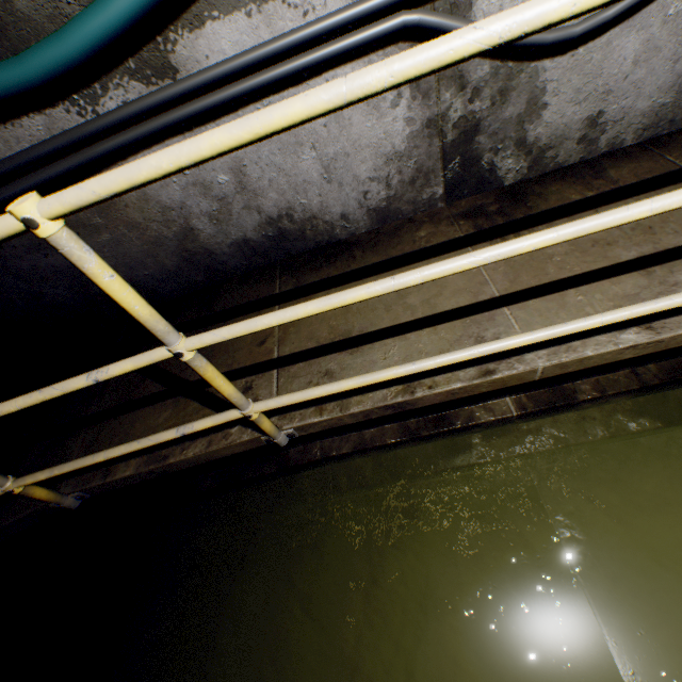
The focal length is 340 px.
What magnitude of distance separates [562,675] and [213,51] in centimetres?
336

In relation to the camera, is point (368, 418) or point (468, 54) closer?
point (468, 54)

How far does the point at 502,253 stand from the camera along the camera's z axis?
95 centimetres

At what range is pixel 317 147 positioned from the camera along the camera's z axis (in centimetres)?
200

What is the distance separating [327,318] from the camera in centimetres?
204

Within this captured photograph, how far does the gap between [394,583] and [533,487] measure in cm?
100

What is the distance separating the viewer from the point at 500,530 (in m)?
1.99

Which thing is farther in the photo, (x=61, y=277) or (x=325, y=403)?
(x=61, y=277)

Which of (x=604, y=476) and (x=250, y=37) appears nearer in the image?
(x=250, y=37)

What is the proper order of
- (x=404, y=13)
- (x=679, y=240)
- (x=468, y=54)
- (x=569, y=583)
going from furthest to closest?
(x=569, y=583), (x=679, y=240), (x=404, y=13), (x=468, y=54)

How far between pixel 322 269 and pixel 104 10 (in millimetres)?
1525

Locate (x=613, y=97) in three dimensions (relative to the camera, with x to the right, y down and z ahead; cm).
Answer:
(157, -140, 197)

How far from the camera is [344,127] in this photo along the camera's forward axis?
1.94m

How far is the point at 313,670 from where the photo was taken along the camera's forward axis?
1851mm

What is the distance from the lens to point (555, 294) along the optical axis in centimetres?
167

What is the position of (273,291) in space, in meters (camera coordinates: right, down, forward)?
(-0.47, -0.34, 2.36)

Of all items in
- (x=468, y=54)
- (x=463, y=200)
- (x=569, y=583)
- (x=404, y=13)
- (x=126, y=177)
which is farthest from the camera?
(x=463, y=200)

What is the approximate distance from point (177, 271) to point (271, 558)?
82.8 inches

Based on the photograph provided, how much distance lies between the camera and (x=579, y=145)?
216cm

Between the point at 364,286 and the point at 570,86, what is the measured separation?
6.42 ft

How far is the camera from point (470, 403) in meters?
2.15

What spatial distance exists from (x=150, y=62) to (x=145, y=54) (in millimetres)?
31

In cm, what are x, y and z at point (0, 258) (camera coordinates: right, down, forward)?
(-216, -52, 216)
